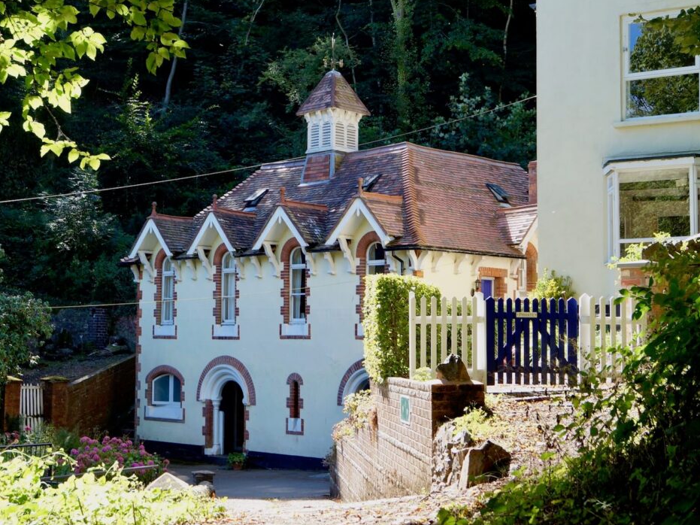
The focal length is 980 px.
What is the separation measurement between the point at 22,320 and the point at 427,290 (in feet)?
51.3

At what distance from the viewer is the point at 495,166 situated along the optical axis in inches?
1280

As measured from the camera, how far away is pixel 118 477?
9.18 meters

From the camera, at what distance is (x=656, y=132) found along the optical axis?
18.9 metres

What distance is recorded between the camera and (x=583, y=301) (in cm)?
1342

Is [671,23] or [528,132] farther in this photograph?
[528,132]

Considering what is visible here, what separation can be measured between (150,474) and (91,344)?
60.2 feet

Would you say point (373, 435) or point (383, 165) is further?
point (383, 165)

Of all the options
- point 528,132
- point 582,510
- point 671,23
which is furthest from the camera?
point 528,132

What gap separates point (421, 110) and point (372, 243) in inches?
725

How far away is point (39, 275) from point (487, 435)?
102ft

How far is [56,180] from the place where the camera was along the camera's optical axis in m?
42.3

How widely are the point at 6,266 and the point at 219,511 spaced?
104ft

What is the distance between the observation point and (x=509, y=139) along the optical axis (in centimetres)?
4025

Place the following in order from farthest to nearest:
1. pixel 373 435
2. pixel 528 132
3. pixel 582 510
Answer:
pixel 528 132 → pixel 373 435 → pixel 582 510

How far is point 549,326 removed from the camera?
541 inches

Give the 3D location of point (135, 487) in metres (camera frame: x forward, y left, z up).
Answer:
(10.76, 2.37, -2.50)

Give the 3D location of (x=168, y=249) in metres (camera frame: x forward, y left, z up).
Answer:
(31.64, 5.92, 0.43)

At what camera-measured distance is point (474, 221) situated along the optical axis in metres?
28.4

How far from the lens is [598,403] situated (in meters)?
6.70

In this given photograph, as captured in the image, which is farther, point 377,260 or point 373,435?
point 377,260

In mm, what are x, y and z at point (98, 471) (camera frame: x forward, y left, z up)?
(17913, 4652, -3855)

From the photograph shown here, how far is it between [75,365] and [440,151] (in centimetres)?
1455
